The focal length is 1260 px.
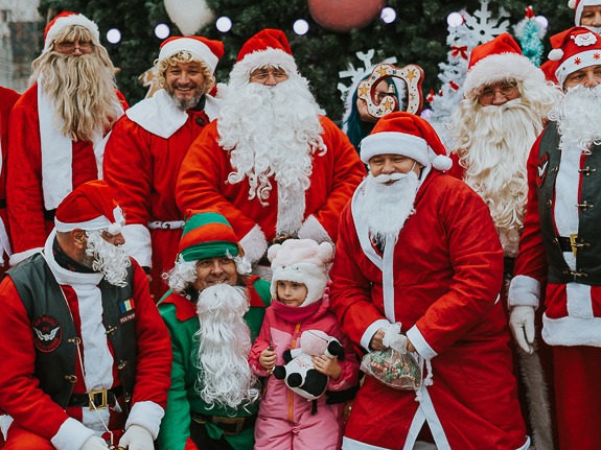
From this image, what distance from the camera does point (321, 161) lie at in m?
6.18

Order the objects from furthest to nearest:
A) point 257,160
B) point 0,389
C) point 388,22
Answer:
1. point 388,22
2. point 257,160
3. point 0,389

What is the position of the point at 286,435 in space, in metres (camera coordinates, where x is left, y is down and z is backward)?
(0.06, 0.92, -5.44)

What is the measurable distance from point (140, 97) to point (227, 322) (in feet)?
16.9

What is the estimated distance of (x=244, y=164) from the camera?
19.6 feet

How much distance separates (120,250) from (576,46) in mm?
2071

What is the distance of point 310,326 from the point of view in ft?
18.0

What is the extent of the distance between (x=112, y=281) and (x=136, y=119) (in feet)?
4.59

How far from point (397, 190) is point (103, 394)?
4.88 ft

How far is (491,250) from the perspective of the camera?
512 cm

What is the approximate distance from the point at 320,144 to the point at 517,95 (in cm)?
100

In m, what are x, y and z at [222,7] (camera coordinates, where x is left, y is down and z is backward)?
(0.58, -1.62, -9.36)

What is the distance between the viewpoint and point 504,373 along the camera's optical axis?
525cm

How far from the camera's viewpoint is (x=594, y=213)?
195 inches

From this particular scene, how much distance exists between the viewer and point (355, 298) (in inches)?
212

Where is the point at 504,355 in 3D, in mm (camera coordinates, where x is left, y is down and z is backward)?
(-852, 547, -5263)

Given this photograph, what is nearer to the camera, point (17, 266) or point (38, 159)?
point (17, 266)

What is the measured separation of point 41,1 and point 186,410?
19.7ft

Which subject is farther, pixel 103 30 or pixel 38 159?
pixel 103 30

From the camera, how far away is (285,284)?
5.49m

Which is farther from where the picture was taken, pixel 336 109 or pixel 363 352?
pixel 336 109

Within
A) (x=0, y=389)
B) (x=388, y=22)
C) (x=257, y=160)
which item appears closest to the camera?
(x=0, y=389)

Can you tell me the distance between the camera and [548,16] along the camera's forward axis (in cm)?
909
